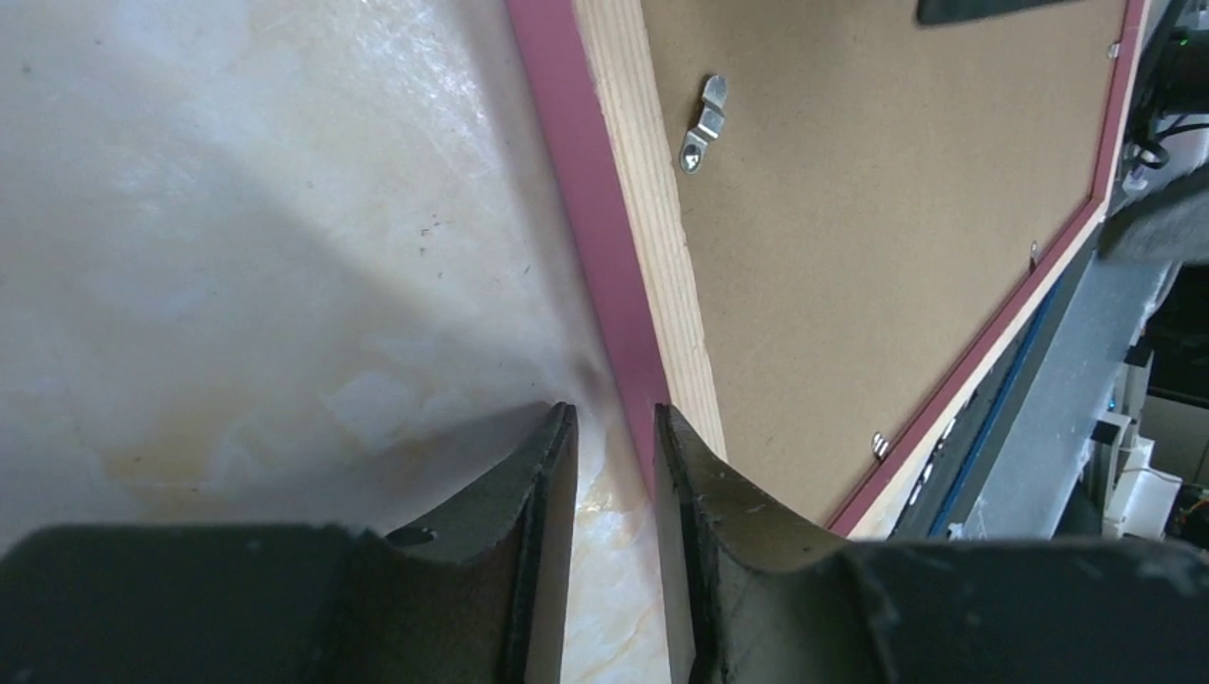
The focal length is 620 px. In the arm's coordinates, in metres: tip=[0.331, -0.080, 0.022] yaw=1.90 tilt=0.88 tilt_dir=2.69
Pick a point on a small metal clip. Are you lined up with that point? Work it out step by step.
Small metal clip: at (707, 128)
Where the gripper would land, going straight down: (581, 406)
Offset right in the picture ≈ 0.035 m
Offset up in the picture ≈ 0.068 m
Picture right, in the arm's axes = (cos(yaw), sin(yaw)) = (cos(1.90), sin(1.90)) = (-0.323, 0.946)
Picture up, in the arm's axes = (-sin(yaw), cos(yaw)) = (-0.946, -0.323)
Move = offset right × picture right + offset up × picture up = 0.035 × (-0.323, 0.946) + 0.068 × (-0.946, -0.323) = (-0.076, 0.011) m
New position = tip + move = (0.331, -0.080) + (-0.076, 0.011) = (0.255, -0.069) m
Length of the move = √((-0.076)² + 0.011²) = 0.077 m
Lined up (within 0.02 m)? 0.077 ≥ 0.02, so no
